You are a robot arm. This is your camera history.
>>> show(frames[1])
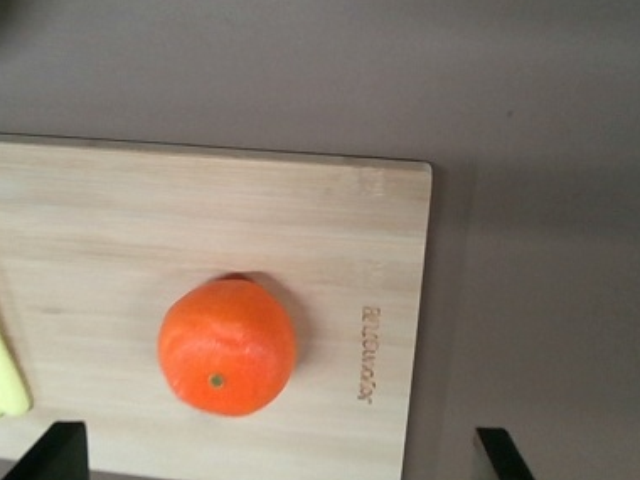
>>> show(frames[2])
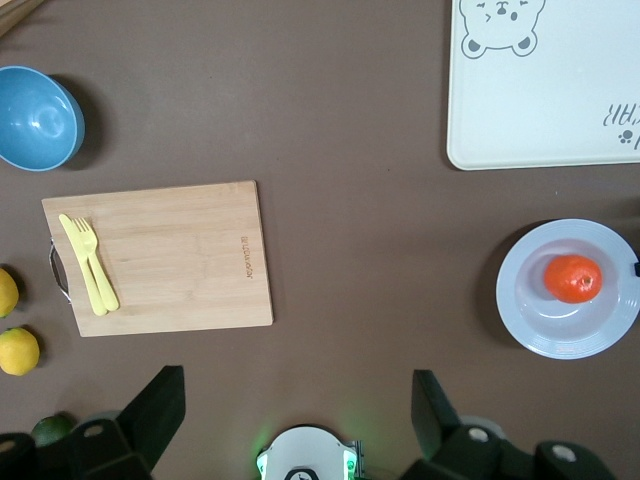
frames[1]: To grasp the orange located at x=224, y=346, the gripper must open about 0.073 meters.
